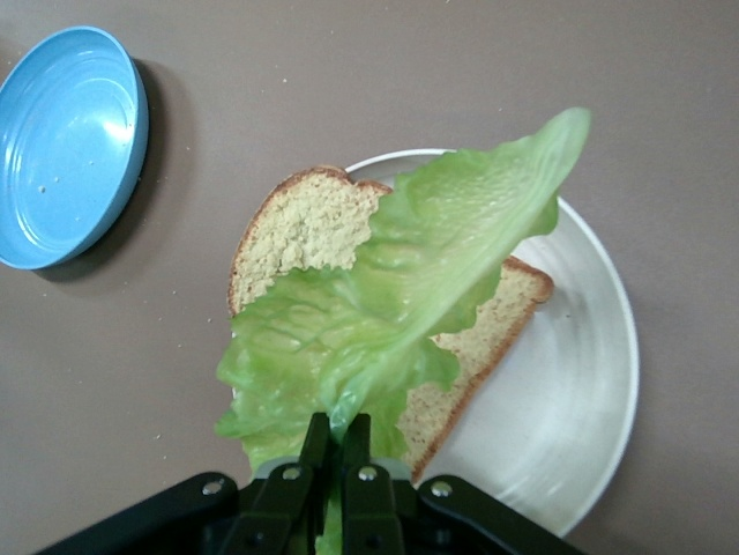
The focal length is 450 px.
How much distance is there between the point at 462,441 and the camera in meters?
0.214

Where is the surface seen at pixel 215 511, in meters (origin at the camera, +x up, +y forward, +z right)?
(-0.054, 0.104, -0.037)

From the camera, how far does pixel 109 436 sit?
31.4 centimetres

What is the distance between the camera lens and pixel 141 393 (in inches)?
12.14

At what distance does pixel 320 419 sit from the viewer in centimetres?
15.0

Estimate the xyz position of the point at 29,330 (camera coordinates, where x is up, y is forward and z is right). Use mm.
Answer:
(-42, 369, -286)

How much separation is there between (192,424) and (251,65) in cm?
25.0

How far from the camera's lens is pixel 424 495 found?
108mm

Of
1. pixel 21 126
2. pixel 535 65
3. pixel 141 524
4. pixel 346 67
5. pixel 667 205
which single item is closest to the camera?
pixel 141 524

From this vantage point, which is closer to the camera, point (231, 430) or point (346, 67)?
point (231, 430)

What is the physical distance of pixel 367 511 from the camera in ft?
0.321

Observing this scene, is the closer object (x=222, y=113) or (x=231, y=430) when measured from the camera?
(x=231, y=430)

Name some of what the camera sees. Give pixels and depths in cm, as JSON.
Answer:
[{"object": "beige plate", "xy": [577, 382], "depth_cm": 19.5}, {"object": "lettuce leaf", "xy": [427, 279], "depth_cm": 15.1}, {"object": "toast slice", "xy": [301, 224], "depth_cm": 22.8}]

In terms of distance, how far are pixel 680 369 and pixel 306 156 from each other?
230 millimetres

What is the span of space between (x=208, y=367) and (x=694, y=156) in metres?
0.290

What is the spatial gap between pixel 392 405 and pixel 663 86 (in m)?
0.196

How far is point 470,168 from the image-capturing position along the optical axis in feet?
0.495

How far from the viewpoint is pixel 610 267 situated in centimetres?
18.1
